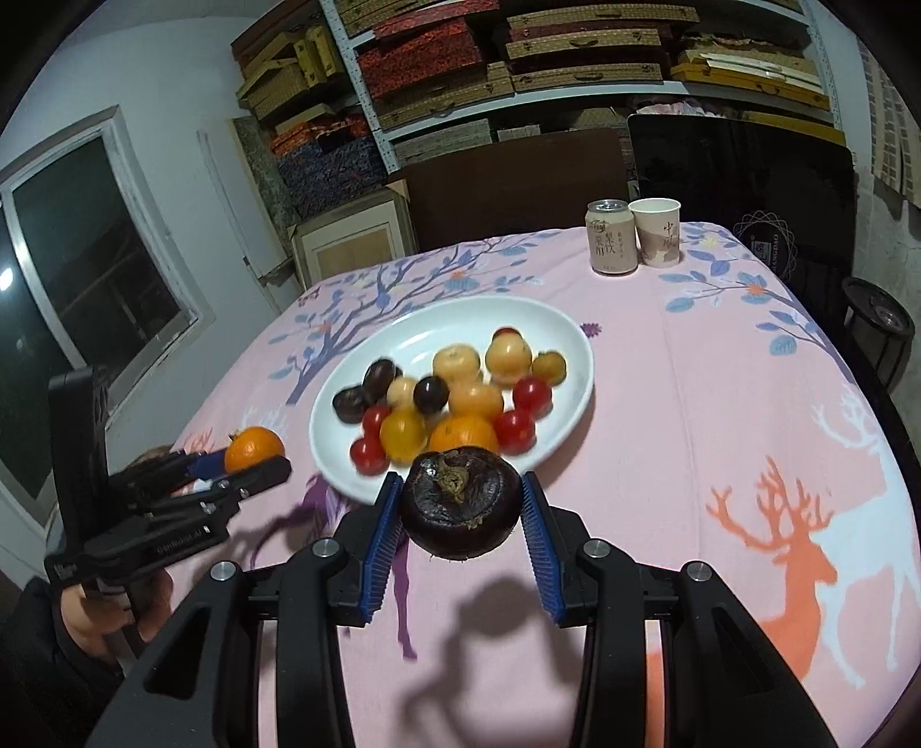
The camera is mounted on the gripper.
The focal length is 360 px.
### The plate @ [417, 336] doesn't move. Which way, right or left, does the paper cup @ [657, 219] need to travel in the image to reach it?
Left

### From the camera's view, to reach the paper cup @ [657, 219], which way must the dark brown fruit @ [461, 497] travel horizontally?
Right

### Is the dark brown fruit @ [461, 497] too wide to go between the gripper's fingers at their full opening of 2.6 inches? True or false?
False

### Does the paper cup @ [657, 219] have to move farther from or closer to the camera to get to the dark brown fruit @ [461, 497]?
Closer

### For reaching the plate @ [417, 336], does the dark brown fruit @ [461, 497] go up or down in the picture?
Up

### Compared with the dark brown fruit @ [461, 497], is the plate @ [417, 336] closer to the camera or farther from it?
Farther

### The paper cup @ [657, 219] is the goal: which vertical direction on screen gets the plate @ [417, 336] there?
Up

